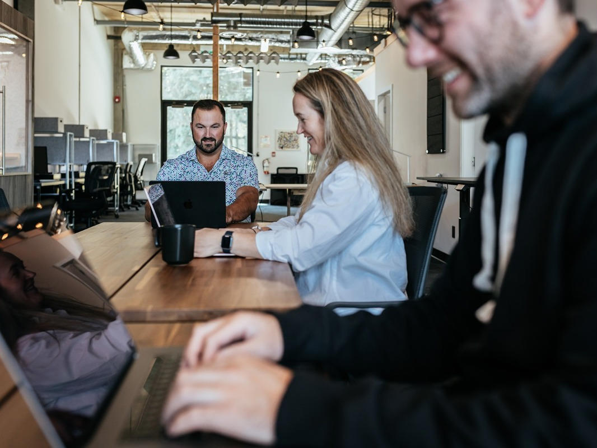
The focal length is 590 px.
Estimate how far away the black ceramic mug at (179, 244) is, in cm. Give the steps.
Edges: (178, 224), (178, 265)
Real span ~ 11.5 cm
Apparent span = 265 - 224 = 41 px
Depth = focal length * real span / apparent span = 590 * 11.5 / 41 = 165.5 cm
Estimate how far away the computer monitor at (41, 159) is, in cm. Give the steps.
Edges: (40, 146), (40, 176)
Real span ~ 42.6 cm
Apparent span = 176 - 146 = 30 px
Depth = focal length * real span / apparent span = 590 * 42.6 / 30 = 837.8 cm
